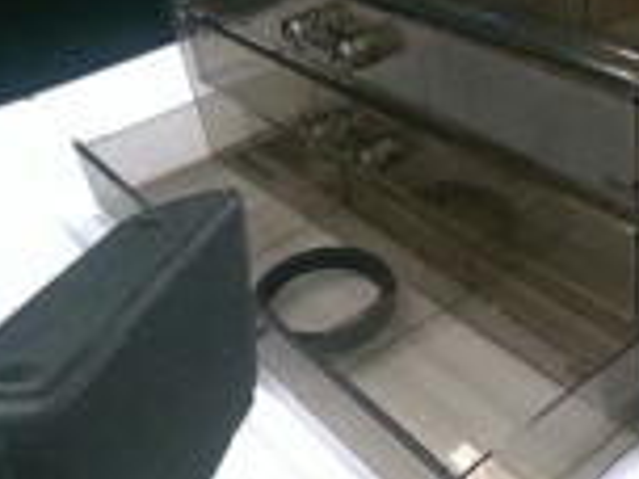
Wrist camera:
<question>For the log: distance between point (44, 157) and point (170, 128), in centimetres? Digits only.</question>
<answer>8</answer>
<question>For the log: distance between point (519, 199) and point (266, 48), in centimetres? Digits only.</question>
<answer>12</answer>
<question>For the log: distance between point (153, 153) and point (536, 170), in centimetres? Digits only.</question>
<answer>20</answer>
<question>the camera and point (266, 48) less than 10 centimetres apart? Yes or no?</question>
<answer>no</answer>
<question>Is point (153, 153) less than 90 centimetres out from the lens? Yes or no?</question>
<answer>yes</answer>
<question>I'm checking: point (519, 199) further than 10 centimetres from the camera? Yes or no?</question>
<answer>yes</answer>
<question>From this vantage point, how far off is point (536, 170), in centimetres? Digits only.</question>
<answer>22</answer>
